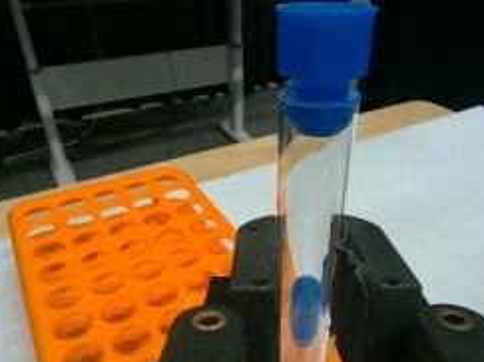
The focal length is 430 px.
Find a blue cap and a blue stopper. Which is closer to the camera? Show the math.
Blue cap: at (325, 28), depth ≈ 5.6 cm
Blue stopper: at (307, 285), depth ≈ 8.0 cm
Depths: 5.6 < 8.0
Answer: blue cap
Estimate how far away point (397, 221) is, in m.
0.37
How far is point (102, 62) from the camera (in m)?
1.53
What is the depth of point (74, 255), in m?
0.25
